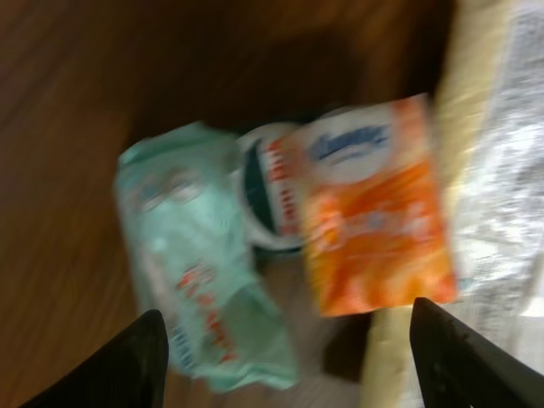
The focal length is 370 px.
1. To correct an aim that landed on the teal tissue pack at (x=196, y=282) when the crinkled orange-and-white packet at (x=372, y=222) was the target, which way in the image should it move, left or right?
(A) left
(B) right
(B)
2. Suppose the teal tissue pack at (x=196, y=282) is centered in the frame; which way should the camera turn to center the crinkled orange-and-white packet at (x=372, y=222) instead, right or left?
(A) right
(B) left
(A)
